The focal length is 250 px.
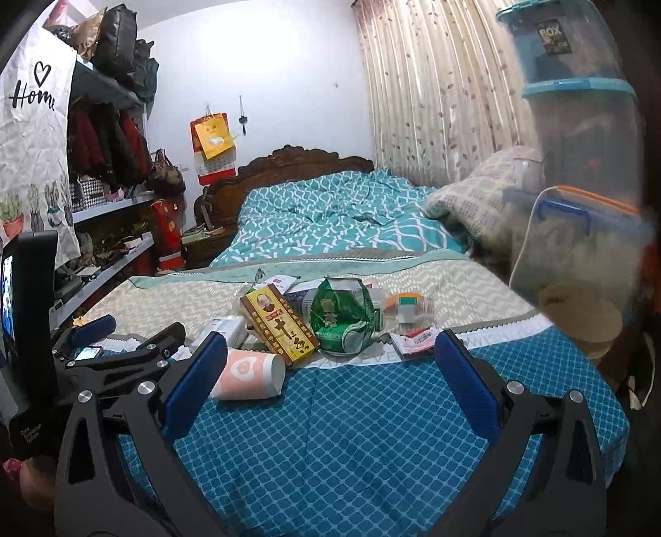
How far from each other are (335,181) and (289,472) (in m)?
2.253

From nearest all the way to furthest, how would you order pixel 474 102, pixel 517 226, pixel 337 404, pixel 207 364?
pixel 207 364, pixel 337 404, pixel 517 226, pixel 474 102

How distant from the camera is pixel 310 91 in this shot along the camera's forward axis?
212.7 cm

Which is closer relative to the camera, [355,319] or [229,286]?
[355,319]

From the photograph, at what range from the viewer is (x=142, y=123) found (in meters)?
1.612

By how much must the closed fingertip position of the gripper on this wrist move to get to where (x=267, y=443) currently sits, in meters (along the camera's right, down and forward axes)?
(-0.066, 0.148, 0.081)

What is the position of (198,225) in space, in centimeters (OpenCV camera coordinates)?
(-128.3, -38.3, 221.5)

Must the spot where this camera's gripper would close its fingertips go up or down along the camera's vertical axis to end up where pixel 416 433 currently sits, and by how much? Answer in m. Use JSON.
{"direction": "down", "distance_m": 0.133}

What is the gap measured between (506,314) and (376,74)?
2.569 m

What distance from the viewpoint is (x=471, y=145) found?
1.293 m

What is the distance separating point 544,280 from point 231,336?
724 millimetres

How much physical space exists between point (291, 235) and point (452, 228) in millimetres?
713

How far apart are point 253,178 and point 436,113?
1684 millimetres

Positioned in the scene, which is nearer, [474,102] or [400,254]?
[400,254]

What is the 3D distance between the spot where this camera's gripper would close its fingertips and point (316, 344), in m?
0.223

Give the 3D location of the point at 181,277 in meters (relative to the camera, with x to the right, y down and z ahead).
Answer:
(-0.474, 0.040, 0.710)

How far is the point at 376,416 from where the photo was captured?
0.770ft

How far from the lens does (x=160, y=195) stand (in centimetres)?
181.0

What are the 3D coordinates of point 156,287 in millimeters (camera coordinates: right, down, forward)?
(-537, 69, 650)

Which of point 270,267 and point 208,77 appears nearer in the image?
point 270,267

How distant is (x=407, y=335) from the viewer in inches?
13.66

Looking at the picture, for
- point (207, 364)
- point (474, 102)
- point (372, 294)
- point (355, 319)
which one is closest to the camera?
point (207, 364)

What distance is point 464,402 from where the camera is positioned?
0.258ft

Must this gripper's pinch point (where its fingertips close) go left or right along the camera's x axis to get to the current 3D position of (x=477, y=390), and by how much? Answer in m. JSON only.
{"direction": "right", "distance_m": 0.051}

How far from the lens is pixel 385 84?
1.938 m

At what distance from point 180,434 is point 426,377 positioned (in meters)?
0.285

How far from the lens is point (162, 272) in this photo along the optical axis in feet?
5.888
